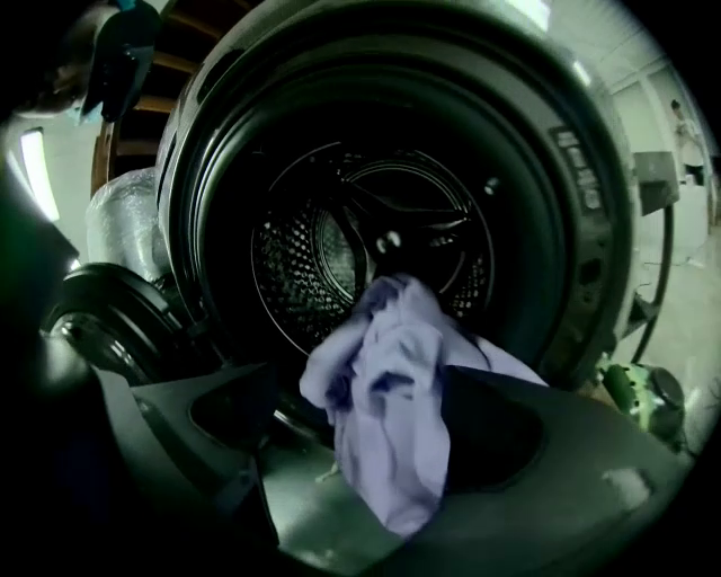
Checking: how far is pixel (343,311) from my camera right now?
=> ~574 millimeters
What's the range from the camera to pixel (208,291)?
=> ~178 millimeters
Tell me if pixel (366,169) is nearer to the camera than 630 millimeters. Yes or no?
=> yes
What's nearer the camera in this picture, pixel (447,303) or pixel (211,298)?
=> pixel (211,298)
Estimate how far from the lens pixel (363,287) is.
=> ~568 millimeters
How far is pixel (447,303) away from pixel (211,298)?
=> ~566 millimeters
